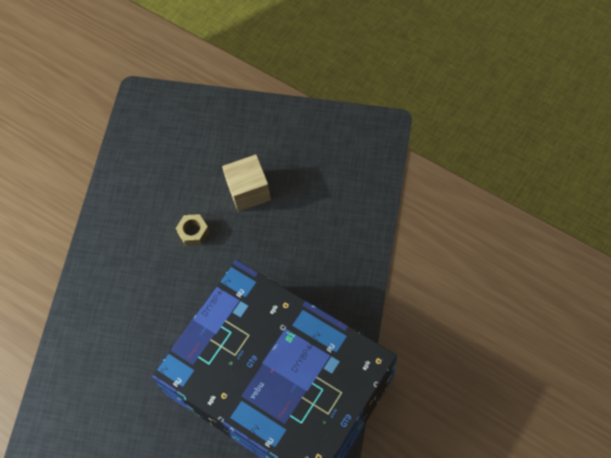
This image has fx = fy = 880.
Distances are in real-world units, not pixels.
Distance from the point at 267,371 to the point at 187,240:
17.2 cm
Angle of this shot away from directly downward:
24°
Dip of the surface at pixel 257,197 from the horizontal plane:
90°
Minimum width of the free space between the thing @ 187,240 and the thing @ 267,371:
6.0 cm
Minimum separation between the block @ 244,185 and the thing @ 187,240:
3.3 cm
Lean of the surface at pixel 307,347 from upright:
90°
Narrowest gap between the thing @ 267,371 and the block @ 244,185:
7.7 cm
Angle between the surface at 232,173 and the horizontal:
0°
